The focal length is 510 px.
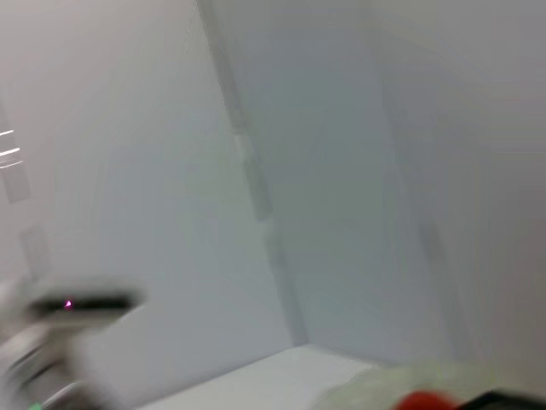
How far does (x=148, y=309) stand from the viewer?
35.37 inches

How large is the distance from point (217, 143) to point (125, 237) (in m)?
0.242

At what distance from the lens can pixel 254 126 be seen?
0.917 m

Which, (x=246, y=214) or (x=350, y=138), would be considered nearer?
(x=350, y=138)

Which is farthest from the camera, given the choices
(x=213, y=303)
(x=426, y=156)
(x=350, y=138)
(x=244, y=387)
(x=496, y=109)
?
(x=213, y=303)

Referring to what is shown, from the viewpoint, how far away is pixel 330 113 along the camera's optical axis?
0.737 m

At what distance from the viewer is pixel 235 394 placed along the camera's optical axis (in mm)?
824

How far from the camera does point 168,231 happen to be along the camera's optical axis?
0.922 meters

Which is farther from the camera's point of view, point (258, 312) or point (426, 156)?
point (258, 312)

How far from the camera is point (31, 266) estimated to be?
82.2 centimetres

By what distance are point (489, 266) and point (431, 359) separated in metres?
0.183

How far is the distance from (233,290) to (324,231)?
24.4 cm

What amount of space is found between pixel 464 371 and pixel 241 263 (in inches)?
19.73

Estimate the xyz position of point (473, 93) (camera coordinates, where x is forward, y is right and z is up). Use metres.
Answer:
(0.542, 0.203, 0.117)

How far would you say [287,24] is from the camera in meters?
0.764

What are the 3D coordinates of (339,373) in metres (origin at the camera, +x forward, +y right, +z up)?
(0.803, 0.094, -0.259)

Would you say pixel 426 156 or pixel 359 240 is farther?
pixel 359 240

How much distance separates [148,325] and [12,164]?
13.44 inches

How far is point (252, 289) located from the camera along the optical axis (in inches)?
38.83

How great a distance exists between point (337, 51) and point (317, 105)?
89mm

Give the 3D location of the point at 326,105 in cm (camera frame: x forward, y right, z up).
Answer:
(73.9, 6.8, 14.4)

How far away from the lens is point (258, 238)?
1000 millimetres

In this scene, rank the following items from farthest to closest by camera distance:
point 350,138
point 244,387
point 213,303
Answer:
point 213,303
point 244,387
point 350,138
